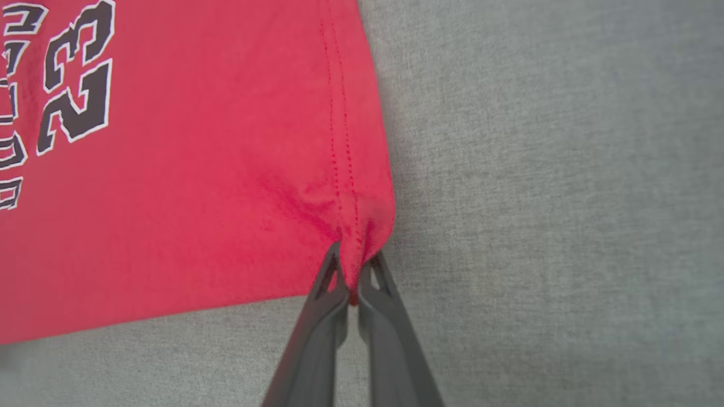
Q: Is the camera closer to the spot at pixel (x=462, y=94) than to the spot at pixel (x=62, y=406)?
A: yep
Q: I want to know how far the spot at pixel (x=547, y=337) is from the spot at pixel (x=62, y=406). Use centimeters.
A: about 27.0 cm
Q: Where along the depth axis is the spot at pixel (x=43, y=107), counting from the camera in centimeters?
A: about 18.7 cm
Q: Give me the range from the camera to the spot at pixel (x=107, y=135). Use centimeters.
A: about 16.4 cm
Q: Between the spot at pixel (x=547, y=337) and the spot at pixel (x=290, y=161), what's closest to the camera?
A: the spot at pixel (x=547, y=337)
